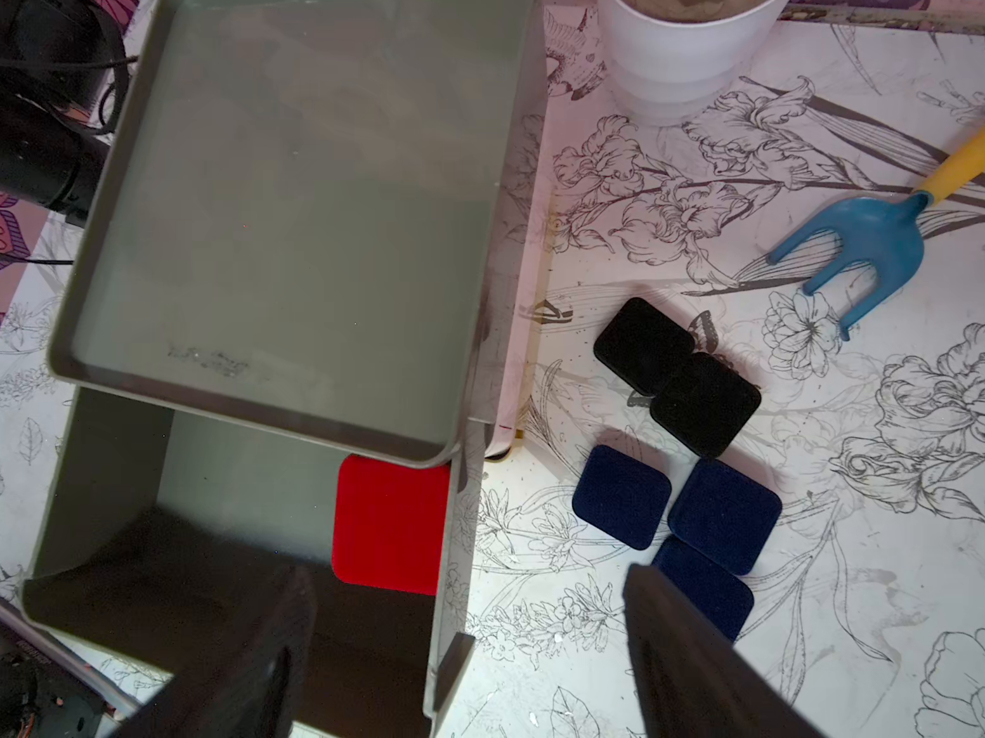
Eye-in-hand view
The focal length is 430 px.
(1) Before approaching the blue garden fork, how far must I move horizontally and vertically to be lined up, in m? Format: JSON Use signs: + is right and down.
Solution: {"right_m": 0.293, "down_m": -0.025}
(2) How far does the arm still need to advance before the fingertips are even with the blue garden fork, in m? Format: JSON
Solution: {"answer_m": 0.252}
